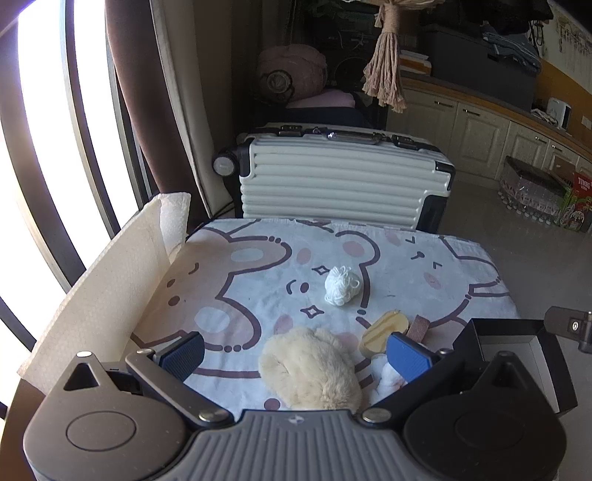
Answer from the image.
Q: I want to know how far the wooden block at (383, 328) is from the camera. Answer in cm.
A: 39.4 cm
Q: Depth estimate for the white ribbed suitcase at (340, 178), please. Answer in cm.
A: 55.7 cm
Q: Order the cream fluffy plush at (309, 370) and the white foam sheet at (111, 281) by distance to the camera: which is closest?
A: the cream fluffy plush
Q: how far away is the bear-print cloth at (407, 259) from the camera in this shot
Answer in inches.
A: 21.4 in
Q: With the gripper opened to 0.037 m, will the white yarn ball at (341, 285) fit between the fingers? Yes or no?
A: no
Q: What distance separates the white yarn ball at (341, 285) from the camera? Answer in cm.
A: 43.1 cm
